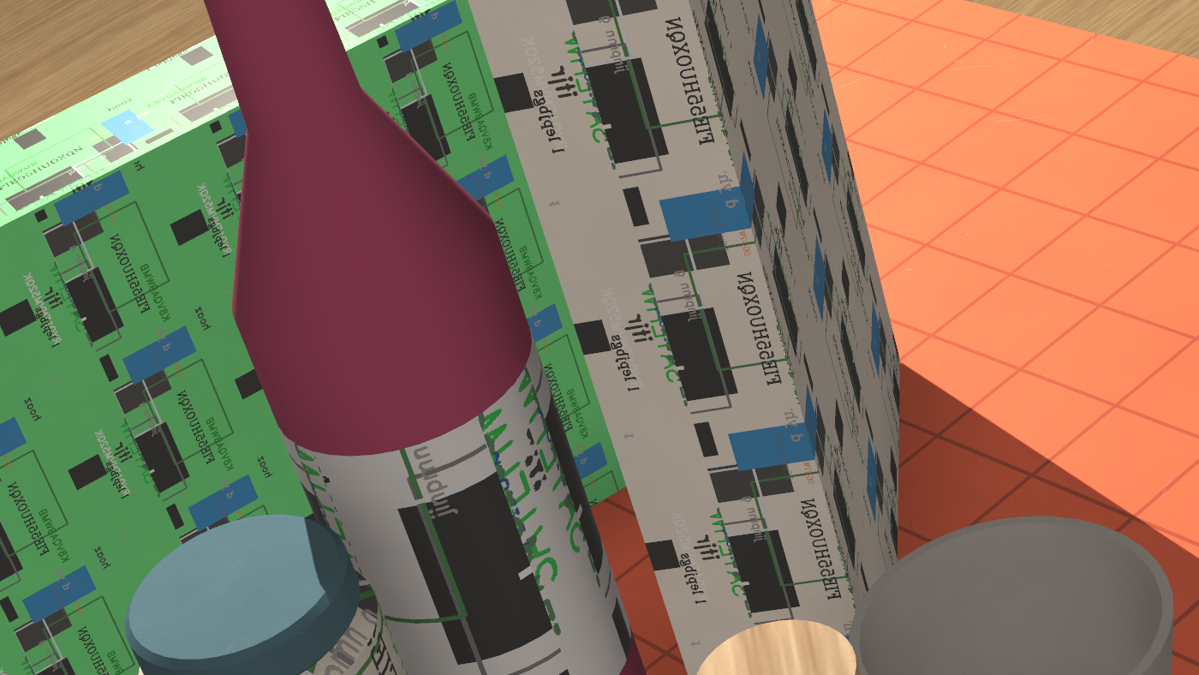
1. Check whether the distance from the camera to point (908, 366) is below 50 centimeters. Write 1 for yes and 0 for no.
0
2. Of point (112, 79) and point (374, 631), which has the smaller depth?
point (374, 631)
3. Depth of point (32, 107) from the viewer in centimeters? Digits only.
354.9
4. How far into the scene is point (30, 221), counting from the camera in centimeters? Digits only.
78.1
